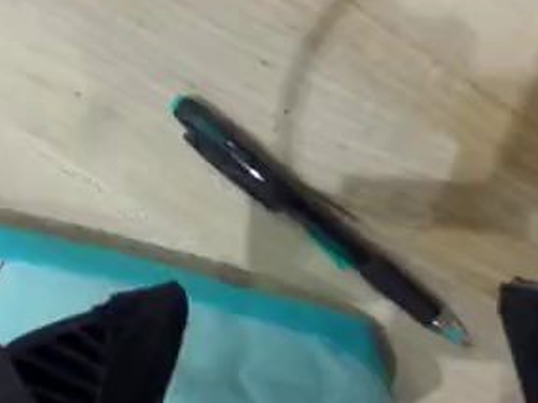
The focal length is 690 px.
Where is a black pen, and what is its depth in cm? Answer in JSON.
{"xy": [213, 137], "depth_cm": 26.2}
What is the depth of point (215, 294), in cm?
27.2
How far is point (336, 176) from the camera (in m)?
0.264
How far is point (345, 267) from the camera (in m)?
0.273
